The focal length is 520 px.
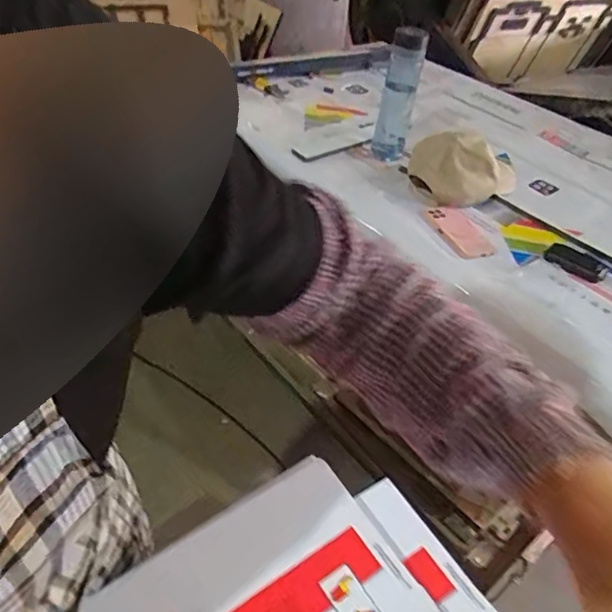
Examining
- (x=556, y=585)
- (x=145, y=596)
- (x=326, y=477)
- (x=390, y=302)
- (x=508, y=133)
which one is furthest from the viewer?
(x=508, y=133)

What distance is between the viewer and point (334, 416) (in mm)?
1581

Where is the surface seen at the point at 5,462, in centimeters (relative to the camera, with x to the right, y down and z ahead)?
(-12.1, 6.3, 20.9)

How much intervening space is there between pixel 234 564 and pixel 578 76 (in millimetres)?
2742

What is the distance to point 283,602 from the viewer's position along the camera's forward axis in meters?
0.481

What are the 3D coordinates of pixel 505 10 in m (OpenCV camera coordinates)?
(0.885, -1.311, 2.308)

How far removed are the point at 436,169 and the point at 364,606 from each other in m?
0.878

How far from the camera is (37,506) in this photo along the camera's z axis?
0.233 m

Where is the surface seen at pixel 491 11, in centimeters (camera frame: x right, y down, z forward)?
(80.1, -126.8, 224.4)

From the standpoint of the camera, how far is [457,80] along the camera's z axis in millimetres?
1802

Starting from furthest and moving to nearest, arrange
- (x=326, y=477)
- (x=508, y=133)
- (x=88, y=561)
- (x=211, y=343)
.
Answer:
1. (x=211, y=343)
2. (x=508, y=133)
3. (x=326, y=477)
4. (x=88, y=561)

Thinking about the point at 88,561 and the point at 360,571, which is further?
the point at 360,571

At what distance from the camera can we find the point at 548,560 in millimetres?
1287

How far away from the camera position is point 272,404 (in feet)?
5.445

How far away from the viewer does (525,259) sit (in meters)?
1.035

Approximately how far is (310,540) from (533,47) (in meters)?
2.583

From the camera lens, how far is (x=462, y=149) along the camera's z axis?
3.576ft

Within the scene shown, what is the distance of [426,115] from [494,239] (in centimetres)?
72.0

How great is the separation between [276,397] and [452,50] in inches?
64.92

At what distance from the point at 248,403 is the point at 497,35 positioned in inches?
84.06

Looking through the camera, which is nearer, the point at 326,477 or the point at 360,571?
the point at 360,571

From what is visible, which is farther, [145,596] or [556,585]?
[556,585]

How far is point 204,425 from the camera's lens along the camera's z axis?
1720 mm
